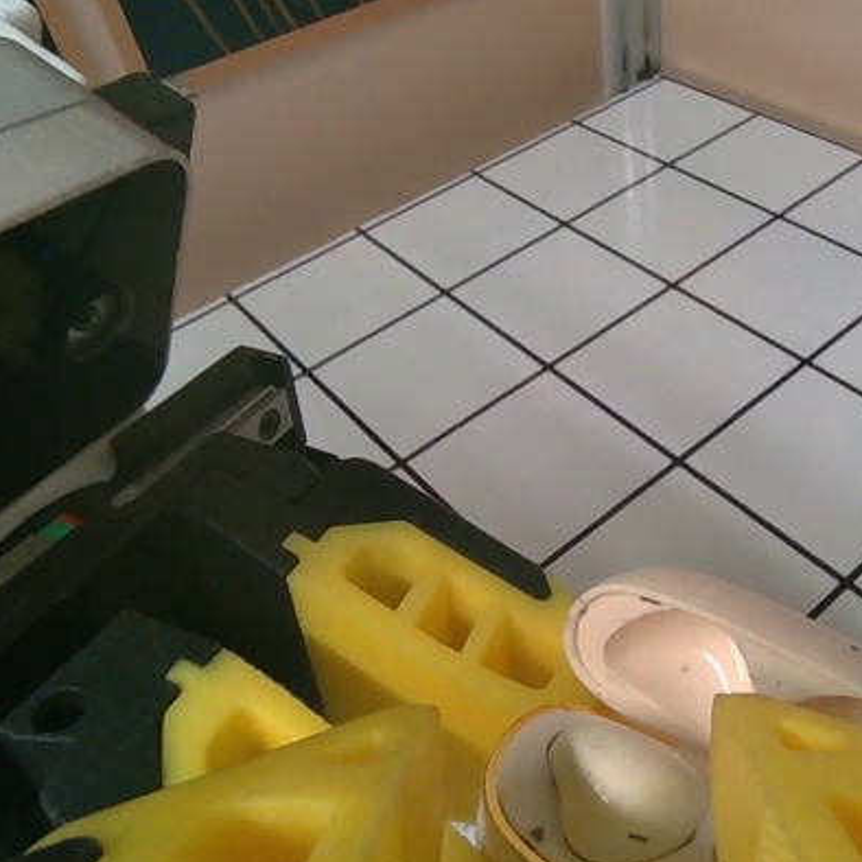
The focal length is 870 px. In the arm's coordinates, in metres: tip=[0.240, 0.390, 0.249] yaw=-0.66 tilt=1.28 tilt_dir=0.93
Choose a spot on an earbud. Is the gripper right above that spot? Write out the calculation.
Earbud: pixel (620, 790)
Where the gripper would land: (580, 784)
Error right in the picture ~ 0.005 m
Error up in the picture ~ -0.001 m
Picture right, in the arm's axes = (cos(yaw), sin(yaw)) = (cos(-0.66), sin(-0.66)) = (0.790, -0.613)
Picture up, in the arm's axes = (-sin(yaw), cos(yaw)) = (0.613, 0.790)
Move = error right * picture right + error up * picture up = 0.005 * (0.790, -0.613) + (-0.001) * (0.613, 0.790) = (0.003, -0.004) m
Goal = tip + move = (0.240, 0.390) + (0.003, -0.004) = (0.243, 0.386) m
Distance to move = sqrt(0.003**2 + (-0.004)**2) = 0.005 m
Lined up (within 0.02 m)? 0.005 < 0.02, so yes
